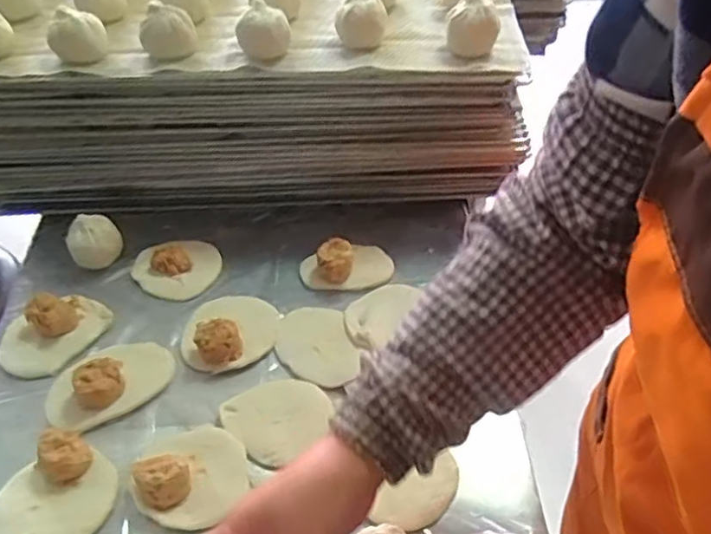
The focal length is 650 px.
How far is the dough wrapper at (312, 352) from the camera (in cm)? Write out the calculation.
Edge pixels: (274, 351), (359, 351)
True size ≈ 8.1 cm
Apparent size = 359 - 274 = 85 px
Distance = focal length × true size / apparent size = 650 × 8.1 / 85 = 61.9 cm
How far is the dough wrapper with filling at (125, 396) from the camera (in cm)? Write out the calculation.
Edge pixels: (45, 417), (172, 353)
True size ≈ 12.7 cm
Apparent size = √((172 - 45)² + (417 - 353)²) = 142 px
Distance = focal length × true size / apparent size = 650 × 12.7 / 142 = 58.1 cm
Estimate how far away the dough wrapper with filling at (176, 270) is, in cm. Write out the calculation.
Edge pixels: (130, 273), (222, 269)
True size ≈ 9.6 cm
Apparent size = √((222 - 130)² + (273 - 269)²) = 92 px
Distance = focal length × true size / apparent size = 650 × 9.6 / 92 = 67.8 cm
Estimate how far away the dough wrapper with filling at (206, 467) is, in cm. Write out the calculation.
Edge pixels: (130, 484), (252, 484)
True size ≈ 9.7 cm
Apparent size = 252 - 130 = 122 px
Distance = focal length × true size / apparent size = 650 × 9.7 / 122 = 51.7 cm
